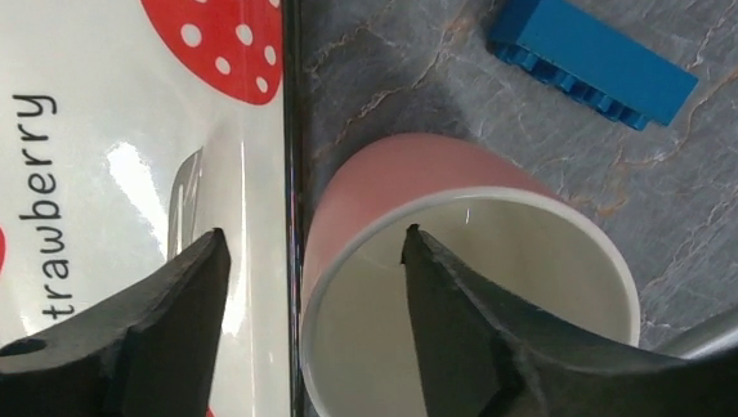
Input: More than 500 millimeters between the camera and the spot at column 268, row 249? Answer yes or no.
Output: no
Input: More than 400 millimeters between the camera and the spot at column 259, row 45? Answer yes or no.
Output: no
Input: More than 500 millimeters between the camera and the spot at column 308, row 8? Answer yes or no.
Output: no
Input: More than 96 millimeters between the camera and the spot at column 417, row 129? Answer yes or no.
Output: yes
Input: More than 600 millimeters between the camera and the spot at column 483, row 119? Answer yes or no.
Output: no
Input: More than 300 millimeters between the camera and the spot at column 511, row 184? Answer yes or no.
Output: no
